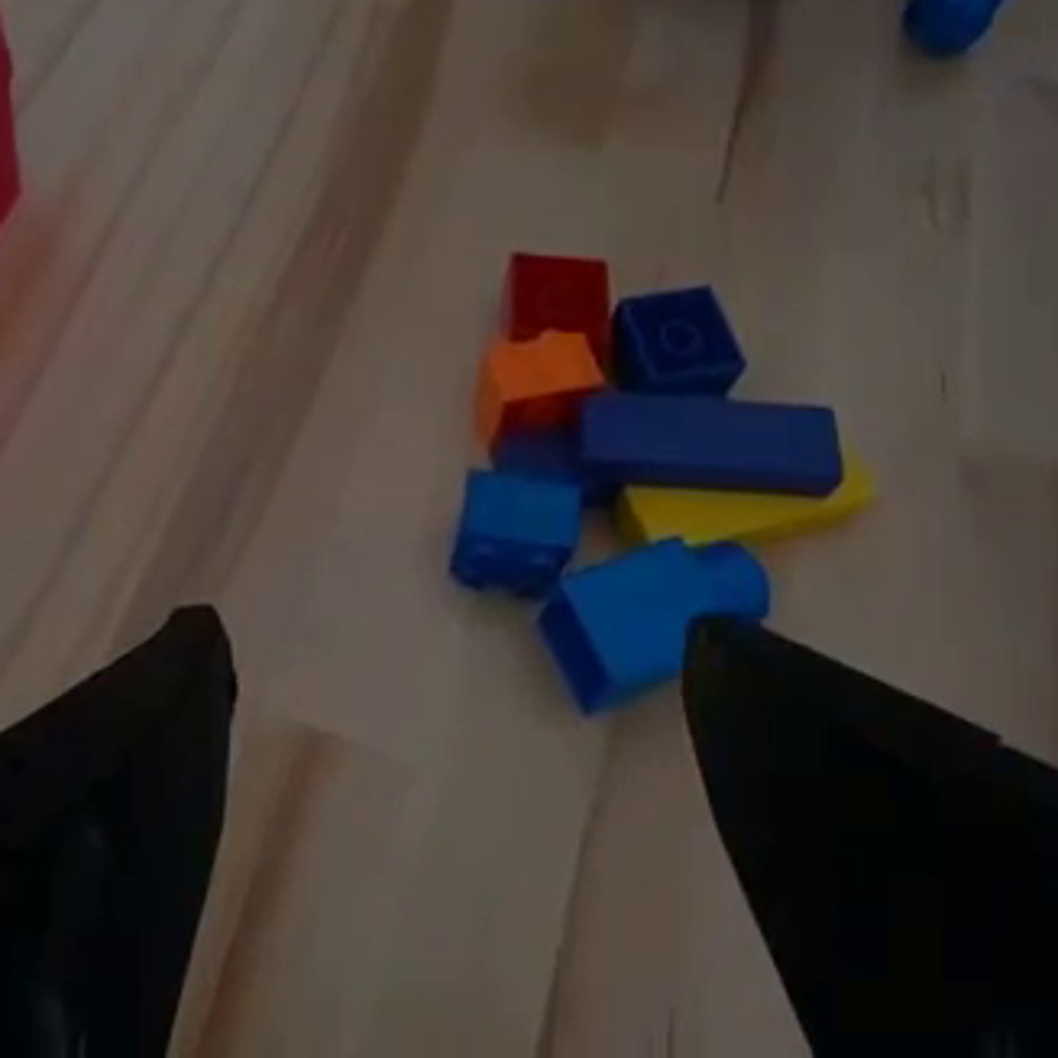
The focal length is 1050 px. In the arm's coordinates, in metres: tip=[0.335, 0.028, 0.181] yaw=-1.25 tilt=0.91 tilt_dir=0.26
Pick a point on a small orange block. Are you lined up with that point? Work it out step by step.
Small orange block: pixel (541, 373)
Going straight down, the gripper lands at: (373, 941)
Gap right in the image ≈ 0.048 m
Gap up in the image ≈ 0.151 m
Image right, in the arm's axes = (cos(yaw), sin(yaw)) = (cos(-1.25), sin(-1.25)) = (0.315, -0.949)
Image up, in the arm's axes = (-sin(yaw), cos(yaw)) = (0.949, 0.315)
Move = gap right * image right + gap up * image up = 0.048 * (0.315, -0.949) + 0.151 * (0.949, 0.315) = (0.158, 0.002) m
Goal = tip + move = (0.335, 0.028) + (0.158, 0.002) = (0.493, 0.030) m
Length of the move = sqrt(0.158^2 + 0.002^2) = 0.158 m
Lined up (within 0.02 m)? 0.158 >= 0.02, so no
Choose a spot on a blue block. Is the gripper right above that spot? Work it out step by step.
Blue block: pixel (677, 441)
Going straight down, the gripper lands at: (373, 941)
Gap right in the image ≈ 0.087 m
Gap up in the image ≈ 0.131 m
Image right, in the arm's axes = (cos(yaw), sin(yaw)) = (cos(-1.25), sin(-1.25)) = (0.315, -0.949)
Image up, in the arm's axes = (-sin(yaw), cos(yaw)) = (0.949, 0.315)
Move = gap right * image right + gap up * image up = 0.087 * (0.315, -0.949) + 0.131 * (0.949, 0.315) = (0.152, -0.041) m
Goal = tip + move = (0.335, 0.028) + (0.152, -0.041) = (0.487, -0.013) m
Length of the move = sqrt(0.152^2 + (-0.041)^2) = 0.157 m
Lined up (within 0.02 m)? 0.157 >= 0.02, so no
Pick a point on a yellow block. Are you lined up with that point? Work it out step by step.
Yellow block: pixel (690, 512)
Going straight down, the gripper lands at: (373, 941)
Gap right in the image ≈ 0.093 m
Gap up in the image ≈ 0.115 m
Image right, in the arm's axes = (cos(yaw), sin(yaw)) = (cos(-1.25), sin(-1.25)) = (0.315, -0.949)
Image up, in the arm's axes = (-sin(yaw), cos(yaw)) = (0.949, 0.315)
Move = gap right * image right + gap up * image up = 0.093 * (0.315, -0.949) + 0.115 * (0.949, 0.315) = (0.138, -0.052) m
Goal = tip + move = (0.335, 0.028) + (0.138, -0.052) = (0.473, -0.024) m
Length of the move = sqrt(0.138^2 + (-0.052)^2) = 0.147 m
Lined up (within 0.02 m)? 0.147 >= 0.02, so no
